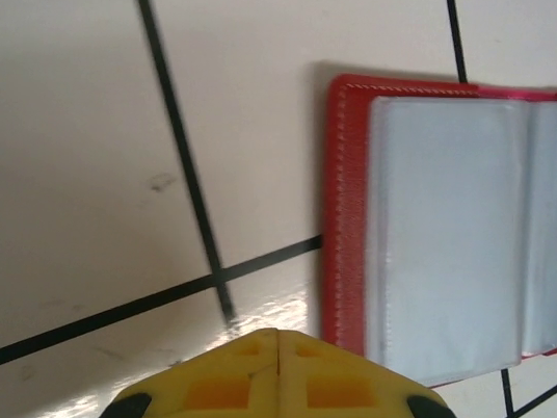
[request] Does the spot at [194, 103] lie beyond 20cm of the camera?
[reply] no
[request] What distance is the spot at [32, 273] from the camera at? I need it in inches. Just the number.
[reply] 3.8
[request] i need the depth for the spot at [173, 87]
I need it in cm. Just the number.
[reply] 10.6
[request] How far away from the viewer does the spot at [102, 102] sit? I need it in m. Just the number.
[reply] 0.100
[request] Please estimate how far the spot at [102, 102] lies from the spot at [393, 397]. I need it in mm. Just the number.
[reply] 90
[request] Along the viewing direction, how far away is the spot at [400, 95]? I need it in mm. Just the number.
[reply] 126
